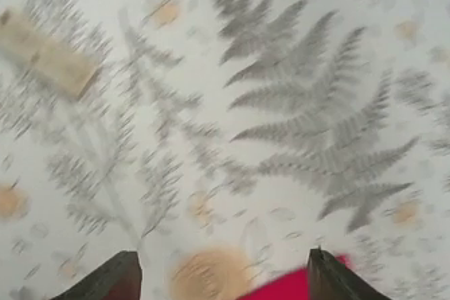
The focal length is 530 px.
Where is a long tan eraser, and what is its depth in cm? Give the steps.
Location: (70, 70)
Edge pixels: (28, 67), (48, 36)
Size in the image = sqrt((48 - 28)^2 + (67 - 36)^2) = 37 px
True size ≈ 1.9 cm
Depth = focal length * true size / size in the image = 530 * 1.9 / 37 = 27.2 cm
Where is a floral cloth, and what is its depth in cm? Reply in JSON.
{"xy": [339, 70], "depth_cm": 30.5}
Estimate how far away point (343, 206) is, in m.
0.305
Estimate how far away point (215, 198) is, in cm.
29.3
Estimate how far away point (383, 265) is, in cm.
30.9
